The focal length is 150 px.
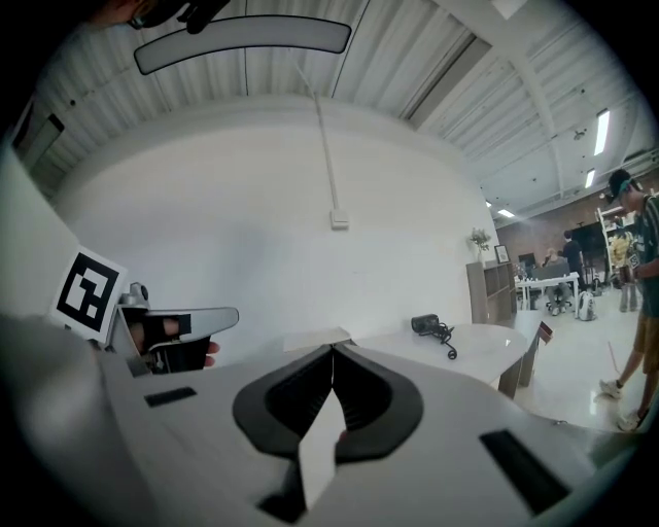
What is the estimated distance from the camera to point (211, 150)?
64.8 cm

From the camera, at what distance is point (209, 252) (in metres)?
0.588

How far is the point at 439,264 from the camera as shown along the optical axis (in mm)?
885

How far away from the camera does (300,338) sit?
0.589 meters

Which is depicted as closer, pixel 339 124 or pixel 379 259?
pixel 379 259

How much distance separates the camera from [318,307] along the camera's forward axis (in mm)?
669

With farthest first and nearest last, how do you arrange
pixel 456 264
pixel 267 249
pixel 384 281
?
pixel 456 264 > pixel 384 281 > pixel 267 249

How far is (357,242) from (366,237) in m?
0.057

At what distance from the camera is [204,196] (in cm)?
61.2

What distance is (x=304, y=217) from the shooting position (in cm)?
71.7

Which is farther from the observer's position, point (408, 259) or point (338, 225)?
point (408, 259)

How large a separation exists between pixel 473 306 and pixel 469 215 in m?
0.797

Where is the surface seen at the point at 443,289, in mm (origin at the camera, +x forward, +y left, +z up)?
(865, -722, -155)

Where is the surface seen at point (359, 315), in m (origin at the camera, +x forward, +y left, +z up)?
(0.707, -0.138, -0.235)

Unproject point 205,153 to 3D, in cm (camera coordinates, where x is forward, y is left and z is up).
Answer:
(63.7, 72.4, 64.8)

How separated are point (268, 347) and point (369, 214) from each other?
2.661 ft

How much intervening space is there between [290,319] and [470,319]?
49.78 inches

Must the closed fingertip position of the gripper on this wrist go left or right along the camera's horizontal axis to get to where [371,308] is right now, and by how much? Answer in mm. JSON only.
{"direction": "right", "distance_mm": 204}

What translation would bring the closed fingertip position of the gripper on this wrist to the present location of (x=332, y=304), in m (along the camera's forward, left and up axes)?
(0.578, -0.014, -0.120)

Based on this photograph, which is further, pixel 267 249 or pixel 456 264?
pixel 456 264

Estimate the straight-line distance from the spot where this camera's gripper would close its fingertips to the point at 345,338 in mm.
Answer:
477

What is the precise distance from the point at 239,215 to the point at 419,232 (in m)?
1.005

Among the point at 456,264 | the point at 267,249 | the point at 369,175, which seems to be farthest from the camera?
the point at 456,264

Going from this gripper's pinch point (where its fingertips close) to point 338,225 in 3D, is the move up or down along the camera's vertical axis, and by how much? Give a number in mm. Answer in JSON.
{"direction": "up", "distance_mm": 238}

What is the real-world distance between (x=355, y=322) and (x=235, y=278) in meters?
0.573

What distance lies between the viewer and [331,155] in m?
0.815

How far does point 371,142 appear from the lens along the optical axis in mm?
923
